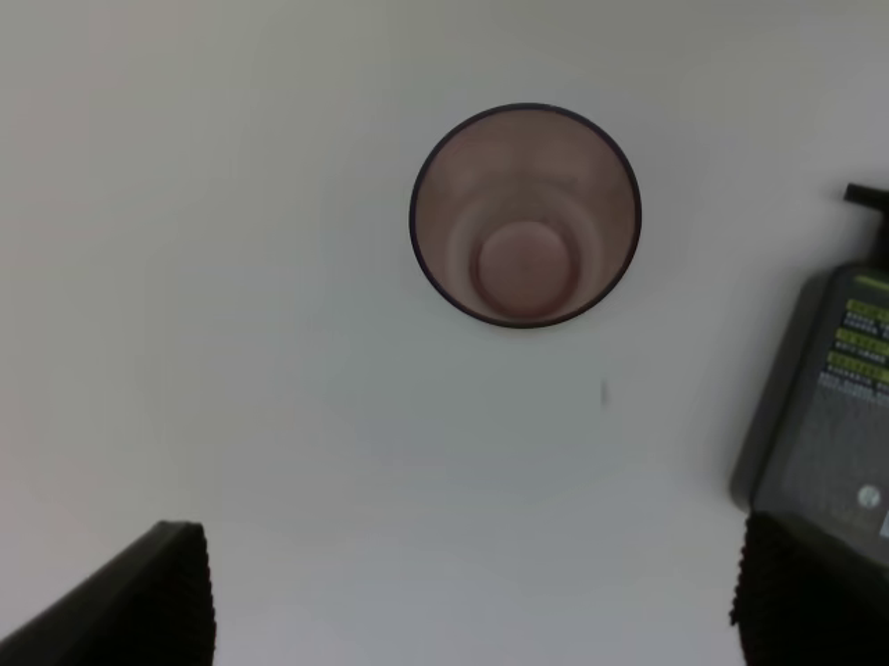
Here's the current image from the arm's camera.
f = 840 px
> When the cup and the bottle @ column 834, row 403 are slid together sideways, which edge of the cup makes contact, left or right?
right
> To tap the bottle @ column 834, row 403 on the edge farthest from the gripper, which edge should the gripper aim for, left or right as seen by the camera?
right
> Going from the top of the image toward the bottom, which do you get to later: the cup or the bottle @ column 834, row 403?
the bottle
